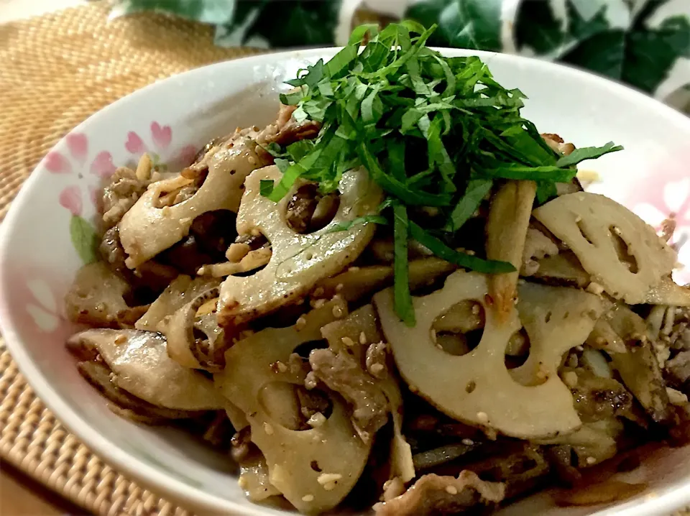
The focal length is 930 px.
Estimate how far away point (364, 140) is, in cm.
21.1
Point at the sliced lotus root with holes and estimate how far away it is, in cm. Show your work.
Position in the image: (476, 369)
Endpoints: (376, 294), (566, 432)
Size in pixels = sqrt((566 - 376)^2 + (432 - 294)^2) = 235 px
Real size: about 5.1 cm
Distance from the camera = focal length * real size / size in pixels = 930 * 5.1 / 235 = 20.2 cm
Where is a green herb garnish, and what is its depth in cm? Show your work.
Position in the image: (415, 139)
Endpoints: (289, 82), (553, 194)
Size in pixels = sqrt((553 - 289)^2 + (194 - 82)^2) = 287 px
Real size: about 6.7 cm
Distance from the camera = focal length * real size / size in pixels = 930 * 6.7 / 287 = 21.7 cm
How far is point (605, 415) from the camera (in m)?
0.210
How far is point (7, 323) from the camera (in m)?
0.212
